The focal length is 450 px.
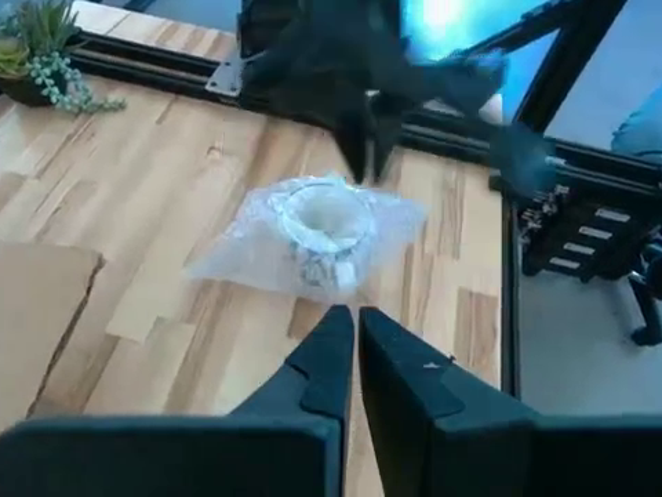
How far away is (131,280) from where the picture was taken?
481mm

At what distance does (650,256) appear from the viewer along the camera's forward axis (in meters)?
1.411

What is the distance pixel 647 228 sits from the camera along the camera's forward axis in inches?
25.94

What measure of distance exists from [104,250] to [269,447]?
1.738ft

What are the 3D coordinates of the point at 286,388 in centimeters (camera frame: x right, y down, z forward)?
(-0.7, 2.1, 6.5)

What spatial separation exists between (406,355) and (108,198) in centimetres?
55.2

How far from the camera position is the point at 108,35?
2.353 ft

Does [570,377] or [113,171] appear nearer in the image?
[113,171]

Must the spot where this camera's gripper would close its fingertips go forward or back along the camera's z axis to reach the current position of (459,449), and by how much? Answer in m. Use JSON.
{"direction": "back", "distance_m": 0.060}

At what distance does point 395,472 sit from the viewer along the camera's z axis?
75mm

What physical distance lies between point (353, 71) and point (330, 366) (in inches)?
7.98

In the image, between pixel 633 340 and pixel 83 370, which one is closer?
pixel 83 370

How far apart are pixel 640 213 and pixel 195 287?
0.620m

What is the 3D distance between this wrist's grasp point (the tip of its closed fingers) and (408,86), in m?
0.206

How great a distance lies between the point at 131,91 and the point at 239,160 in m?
0.217

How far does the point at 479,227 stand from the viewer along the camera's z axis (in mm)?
584

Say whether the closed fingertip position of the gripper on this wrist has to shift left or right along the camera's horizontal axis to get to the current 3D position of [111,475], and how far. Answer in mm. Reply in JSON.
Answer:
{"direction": "left", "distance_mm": 24}

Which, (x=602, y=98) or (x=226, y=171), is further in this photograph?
(x=602, y=98)

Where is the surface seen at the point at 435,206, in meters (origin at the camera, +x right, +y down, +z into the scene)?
(0.137, -0.055, 0.595)

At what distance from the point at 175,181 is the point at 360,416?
365 millimetres

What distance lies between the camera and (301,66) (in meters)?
0.245

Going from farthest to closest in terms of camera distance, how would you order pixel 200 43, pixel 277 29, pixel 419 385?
1. pixel 200 43
2. pixel 277 29
3. pixel 419 385

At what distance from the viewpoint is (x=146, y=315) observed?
0.460m

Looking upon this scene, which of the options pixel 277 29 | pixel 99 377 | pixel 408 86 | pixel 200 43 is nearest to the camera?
pixel 408 86

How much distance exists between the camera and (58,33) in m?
0.574

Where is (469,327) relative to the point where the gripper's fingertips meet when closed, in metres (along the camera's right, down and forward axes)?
(0.146, 0.068, 0.387)

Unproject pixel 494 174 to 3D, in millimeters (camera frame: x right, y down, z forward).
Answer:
(232, -105, 642)
